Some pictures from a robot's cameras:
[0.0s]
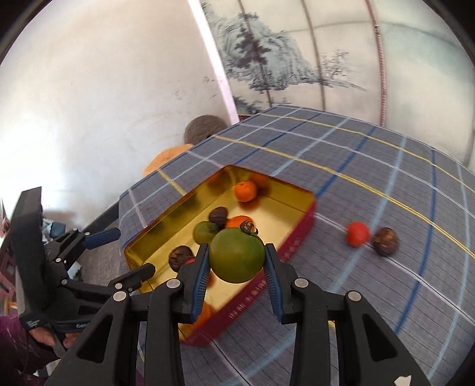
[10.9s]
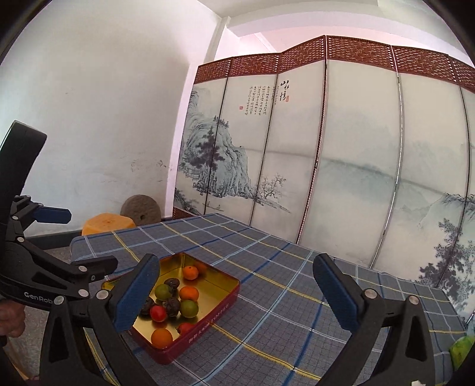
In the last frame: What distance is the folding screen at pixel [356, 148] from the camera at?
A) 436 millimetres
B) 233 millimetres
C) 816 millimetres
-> C)
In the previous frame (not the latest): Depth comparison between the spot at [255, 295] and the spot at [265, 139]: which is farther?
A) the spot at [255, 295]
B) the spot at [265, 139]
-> B)
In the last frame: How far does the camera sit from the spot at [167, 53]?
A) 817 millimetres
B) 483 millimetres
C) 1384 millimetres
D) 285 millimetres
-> C)
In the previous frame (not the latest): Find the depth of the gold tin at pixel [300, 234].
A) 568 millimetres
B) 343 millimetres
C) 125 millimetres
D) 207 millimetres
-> D)
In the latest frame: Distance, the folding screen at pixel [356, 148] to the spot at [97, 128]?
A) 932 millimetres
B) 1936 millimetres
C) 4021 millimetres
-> B)
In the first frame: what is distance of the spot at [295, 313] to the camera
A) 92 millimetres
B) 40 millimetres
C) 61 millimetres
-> C)
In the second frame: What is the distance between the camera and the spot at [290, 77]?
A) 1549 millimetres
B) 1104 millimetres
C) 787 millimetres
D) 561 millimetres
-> B)
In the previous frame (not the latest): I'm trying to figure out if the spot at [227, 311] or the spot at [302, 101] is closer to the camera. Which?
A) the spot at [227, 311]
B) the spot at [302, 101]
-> A)
